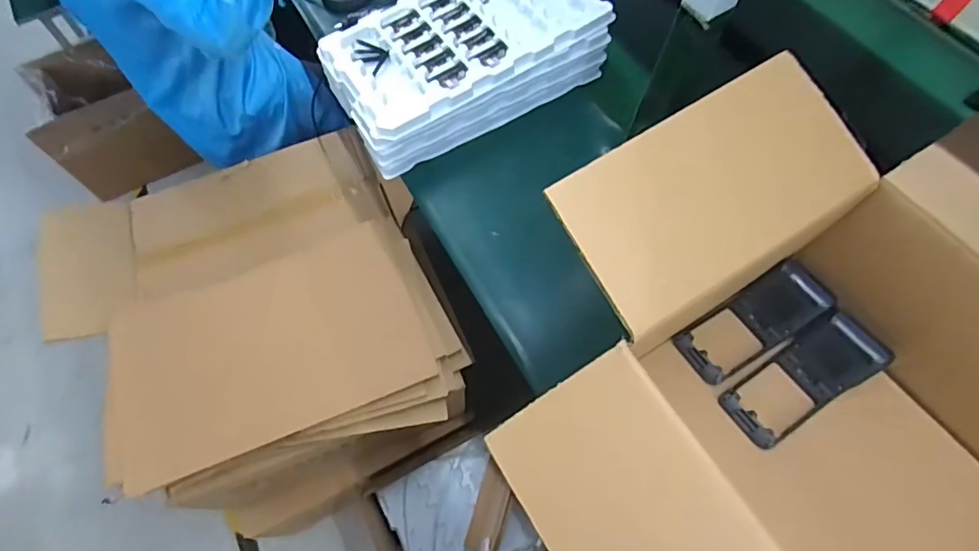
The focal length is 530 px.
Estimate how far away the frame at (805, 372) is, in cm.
62.8
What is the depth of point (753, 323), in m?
0.647
